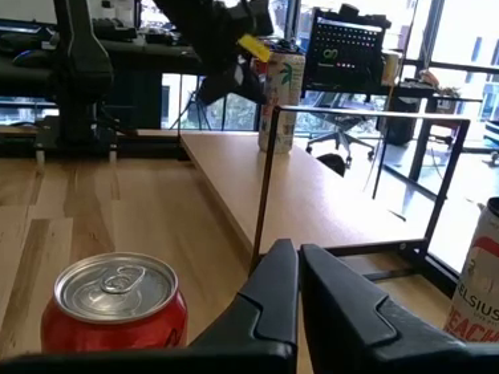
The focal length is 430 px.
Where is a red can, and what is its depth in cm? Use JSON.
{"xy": [116, 309], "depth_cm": 18.0}
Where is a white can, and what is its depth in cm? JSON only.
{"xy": [287, 64], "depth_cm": 64.3}
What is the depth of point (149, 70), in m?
1.10
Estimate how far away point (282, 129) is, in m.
0.68
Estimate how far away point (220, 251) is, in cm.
47.7
